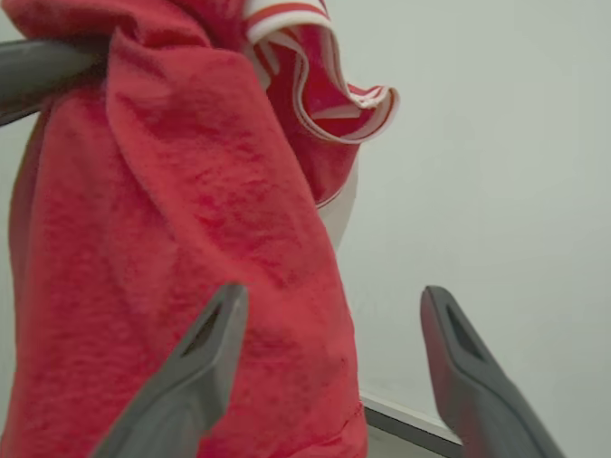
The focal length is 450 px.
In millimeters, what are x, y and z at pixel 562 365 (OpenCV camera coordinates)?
(371, 196, 594)

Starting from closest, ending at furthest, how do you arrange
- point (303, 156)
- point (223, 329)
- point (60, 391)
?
point (223, 329) < point (60, 391) < point (303, 156)

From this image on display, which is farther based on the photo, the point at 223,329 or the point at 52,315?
the point at 52,315

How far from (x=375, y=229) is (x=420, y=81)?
0.786ft

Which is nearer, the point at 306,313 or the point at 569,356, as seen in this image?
the point at 306,313

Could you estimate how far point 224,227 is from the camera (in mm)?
152

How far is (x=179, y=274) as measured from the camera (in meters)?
0.143

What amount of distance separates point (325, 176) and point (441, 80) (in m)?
0.493

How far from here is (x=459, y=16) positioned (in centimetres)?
58.2

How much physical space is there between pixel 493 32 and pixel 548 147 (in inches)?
6.40

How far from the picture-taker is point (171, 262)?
0.470 feet

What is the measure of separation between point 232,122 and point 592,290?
0.578m

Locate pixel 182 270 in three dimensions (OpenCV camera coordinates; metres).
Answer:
(-0.039, 0.013, 0.143)

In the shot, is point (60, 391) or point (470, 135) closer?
point (60, 391)

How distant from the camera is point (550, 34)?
20.52 inches

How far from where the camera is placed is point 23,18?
0.503ft

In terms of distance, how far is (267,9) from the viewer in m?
0.153

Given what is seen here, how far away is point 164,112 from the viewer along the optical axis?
14.9cm

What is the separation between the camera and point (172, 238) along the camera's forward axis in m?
0.145

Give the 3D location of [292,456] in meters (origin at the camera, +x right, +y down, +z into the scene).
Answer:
(-0.005, 0.081, 0.150)

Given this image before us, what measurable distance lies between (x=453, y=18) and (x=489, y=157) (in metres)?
0.186

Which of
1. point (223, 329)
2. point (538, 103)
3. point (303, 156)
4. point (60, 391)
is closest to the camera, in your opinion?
point (223, 329)
